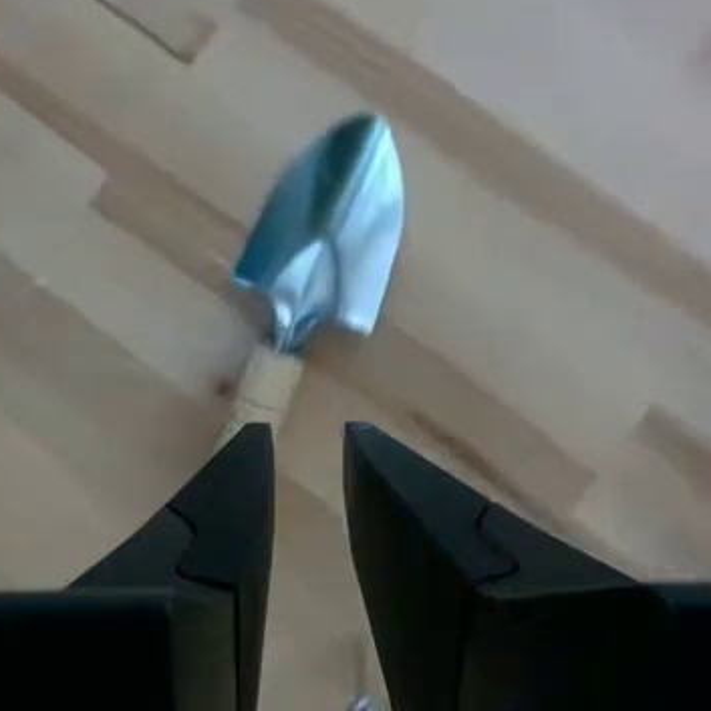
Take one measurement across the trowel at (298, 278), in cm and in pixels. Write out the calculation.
True size ≈ 4.8 cm
Edge pixels: (237, 260), (382, 304)
Size in pixels = √((382 − 237)² + (304 − 260)²) = 152 px
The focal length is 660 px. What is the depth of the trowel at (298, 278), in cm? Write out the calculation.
Distance = focal length × true size / size in pixels = 660 × 4.8 / 152 = 20.8 cm
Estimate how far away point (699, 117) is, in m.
0.201
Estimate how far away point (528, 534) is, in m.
0.069
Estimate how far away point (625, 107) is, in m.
0.204
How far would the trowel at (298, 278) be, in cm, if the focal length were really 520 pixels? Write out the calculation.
Distance = focal length × true size / size in pixels = 520 × 4.8 / 152 = 16.4 cm
